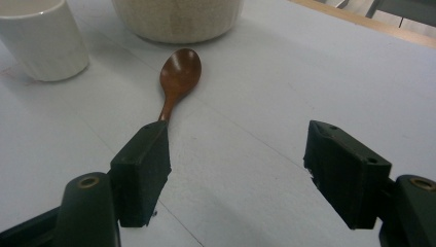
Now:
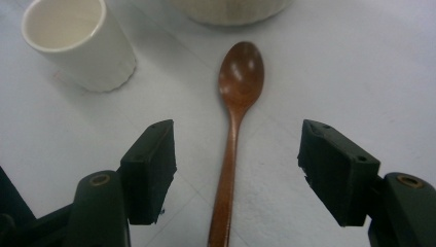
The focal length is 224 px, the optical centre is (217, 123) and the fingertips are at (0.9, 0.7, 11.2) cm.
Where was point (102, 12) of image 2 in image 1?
[59, 3]
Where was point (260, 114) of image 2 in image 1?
[197, 102]
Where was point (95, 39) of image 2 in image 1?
[45, 19]
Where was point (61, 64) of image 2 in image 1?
[7, 37]
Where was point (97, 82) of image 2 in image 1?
[43, 67]
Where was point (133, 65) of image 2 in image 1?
[84, 63]
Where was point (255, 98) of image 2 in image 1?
[192, 87]
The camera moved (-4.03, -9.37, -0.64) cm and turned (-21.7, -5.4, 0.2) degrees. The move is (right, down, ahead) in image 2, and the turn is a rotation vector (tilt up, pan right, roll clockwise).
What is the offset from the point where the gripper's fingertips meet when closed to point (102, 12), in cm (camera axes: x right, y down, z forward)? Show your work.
Same point in image 1: (59, 3)
Lens distortion: small
Corrected for the turn = (59, 3) rotated by (21.7, 5.4, -0.2) degrees = (41, -125)
Disparity in y = -125 - 12 = -137 px
Pixels from centre = -125 - 123 = -248 px
Depth = (focal length * move down - pixels from centre * move ahead) / disparity = (224 * (-9.37) - (-248) * (-0.64)) / (-137) = (-2098.88 - 158.72) / (-137) = -2257.6 / (-137) = 16.5 cm
Right of the camera = (x - centre x) * depth / focal length = (102 - 217) * 16.5 / 224 = -8.5 cm
Down from the camera = (y - centre y) * depth / focal length = (12 - 123) * 16.5 / 224 = -8.2 cm
From the fingertips = (right, down, depth) - fingertips = (-8.5, -8.2, 16.5) - (0.9, 0.7, 11.2) = (-9.4, -8.9, 5.3) cm
Is that point where the fingertips would close? no
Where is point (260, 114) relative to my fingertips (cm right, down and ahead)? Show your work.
Same point in image 1: (197, 102)
Lens distortion: small
Corrected for the turn = (197, 102) rotated by (21.7, 5.4, -0.2) degrees = (217, 9)
Disparity in y = 9 - 114 = -105 px
Pixels from centre = 9 - 123 = -114 px
Depth = (focal length * move down - pixels from centre * move ahead) / disparity = (224 * (-9.37) - (-114) * (-0.64)) / (-105) = (-2098.88 - 72.96) / (-105) = -2171.84 / (-105) = 20.7 cm
Right of the camera = (x - centre x) * depth / focal length = (260 - 217) * 20.7 / 224 = 4.0 cm
Down from the camera = (y - centre y) * depth / focal length = (114 - 123) * 20.7 / 224 = -0.8 cm
From the fingertips = (right, down, depth) - fingertips = (4.0, -0.8, 20.7) - (0.9, 0.7, 11.2) = (3.1, -1.5, 9.5) cm
Is that point where the fingertips would close? no
